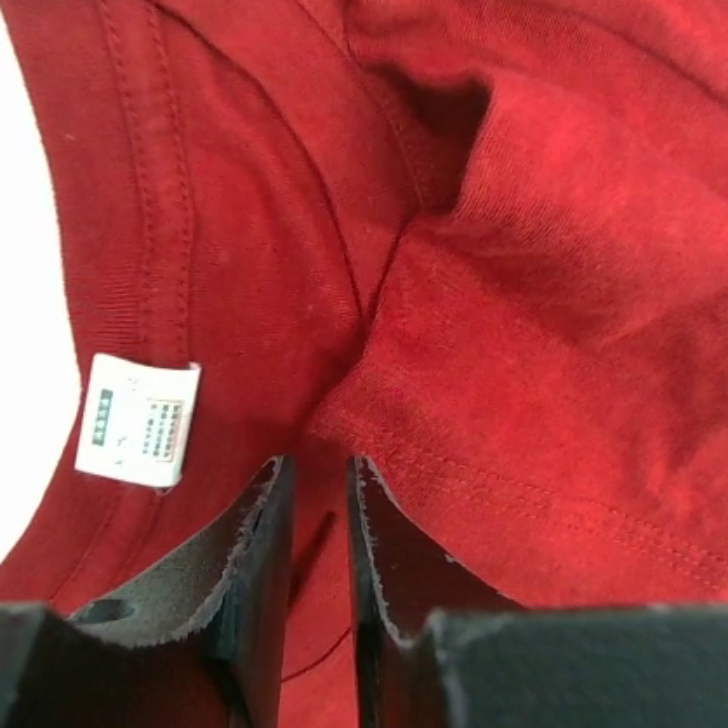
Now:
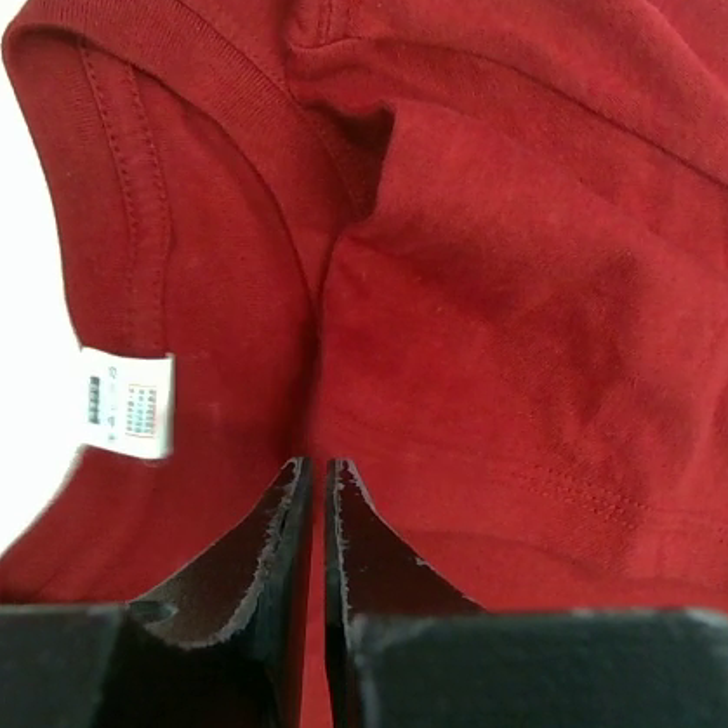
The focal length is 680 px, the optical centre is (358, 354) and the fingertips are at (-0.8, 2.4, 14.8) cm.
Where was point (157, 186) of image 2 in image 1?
[179, 159]
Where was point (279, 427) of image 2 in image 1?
[313, 449]
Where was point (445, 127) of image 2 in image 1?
[550, 106]
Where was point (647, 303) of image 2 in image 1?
out of view
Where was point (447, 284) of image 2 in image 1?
[529, 293]
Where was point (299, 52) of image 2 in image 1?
out of view
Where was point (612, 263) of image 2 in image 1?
out of view
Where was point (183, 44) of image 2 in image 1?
out of view
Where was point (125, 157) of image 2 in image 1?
[142, 119]
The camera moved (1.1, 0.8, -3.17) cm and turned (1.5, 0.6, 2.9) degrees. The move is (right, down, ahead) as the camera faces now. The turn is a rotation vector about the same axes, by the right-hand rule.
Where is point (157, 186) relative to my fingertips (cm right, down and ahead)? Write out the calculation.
Same point in image 1: (179, 159)
Lens distortion: small
Without the rotation = (179, 159) rotated by (-1.5, -0.6, -2.9) degrees = (163, 187)
Disparity in x = 163 - 157 = 6 px, too small to triangulate
Estimated depth ≈ 16.5 cm
Right of the camera = (x - centre x) · depth / focal length = (157 - 358) · 16.5 / 680 = -4.9 cm
Down from the camera = (y - centre y) · depth / focal length = (186 - 354) · 16.5 / 680 = -4.1 cm
Offset = (right, down, depth) - fingertips = (-4.9, -4.1, 16.5) - (-0.8, 2.4, 14.8) = (-4.1, -6.5, 1.7) cm
Would the fingertips close on that exact spot? no
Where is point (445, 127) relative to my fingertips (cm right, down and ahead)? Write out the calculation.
Same point in image 1: (550, 106)
Lens distortion: small
Without the rotation = (550, 106) rotated by (-1.5, -0.6, -2.9) degrees = (528, 118)
Disparity in x = 528 - 445 = 83 px
Pixels from centre = 528 - 358 = 170 px
Depth = (focal length · move right - pixels from centre · move ahead) / disparity = (680 · 1.1 - 170 · (-3.17)) / 83 = (748 - (-538.9)) / 83 = 1286.9 / 83 = 15.5 cm
Right of the camera = (x - centre x) · depth / focal length = (445 - 358) · 15.5 / 680 = 2.0 cm
Down from the camera = (y - centre y) · depth / focal length = (127 - 354) · 15.5 / 680 = -5.2 cm
Offset = (right, down, depth) - fingertips = (2.0, -5.2, 15.5) - (-0.8, 2.4, 14.8) = (2.8, -7.6, 0.7) cm
Would the fingertips close on that exact spot? no
